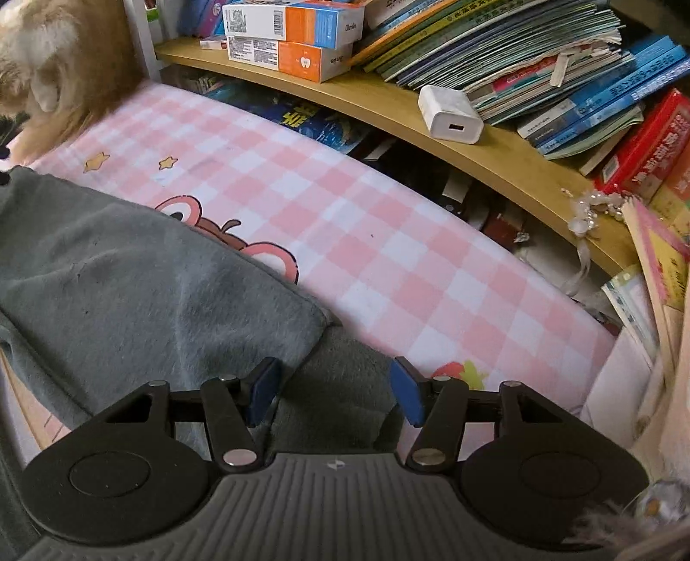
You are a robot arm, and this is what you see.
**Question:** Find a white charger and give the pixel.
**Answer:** (451, 115)

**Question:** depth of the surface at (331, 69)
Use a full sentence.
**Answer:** Judging by eye, the surface at (331, 69) is 247 mm from the camera.

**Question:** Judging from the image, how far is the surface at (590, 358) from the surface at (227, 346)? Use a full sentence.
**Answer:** As the crow flies, the surface at (590, 358) to the surface at (227, 346) is 235 mm.

